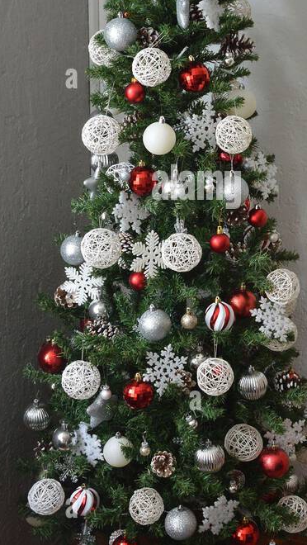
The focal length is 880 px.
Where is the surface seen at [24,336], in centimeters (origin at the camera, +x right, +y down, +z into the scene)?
(-32, 16, 220)

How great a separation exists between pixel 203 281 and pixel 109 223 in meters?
0.23

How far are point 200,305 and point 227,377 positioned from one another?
163 millimetres

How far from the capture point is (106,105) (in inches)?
71.0

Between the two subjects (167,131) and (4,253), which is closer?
(167,131)

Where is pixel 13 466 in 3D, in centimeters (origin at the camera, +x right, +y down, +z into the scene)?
(-34, 47, 220)

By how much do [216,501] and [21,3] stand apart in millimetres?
1204

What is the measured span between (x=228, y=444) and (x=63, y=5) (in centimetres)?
117

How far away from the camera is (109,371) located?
73.8 inches

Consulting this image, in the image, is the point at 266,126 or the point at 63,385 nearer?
the point at 63,385

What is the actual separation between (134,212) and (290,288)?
0.36 metres

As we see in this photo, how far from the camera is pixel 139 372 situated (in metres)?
1.83

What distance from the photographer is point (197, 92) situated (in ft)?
5.67

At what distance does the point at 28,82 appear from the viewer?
2097 mm

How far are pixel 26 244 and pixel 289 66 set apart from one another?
0.79 metres

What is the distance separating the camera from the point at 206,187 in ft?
5.80

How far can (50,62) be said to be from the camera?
218cm

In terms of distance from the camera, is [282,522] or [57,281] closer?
[282,522]

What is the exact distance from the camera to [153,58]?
1.67 m

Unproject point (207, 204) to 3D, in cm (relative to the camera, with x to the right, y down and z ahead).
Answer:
(11, -14, 178)

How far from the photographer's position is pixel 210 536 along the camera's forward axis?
1.92 m
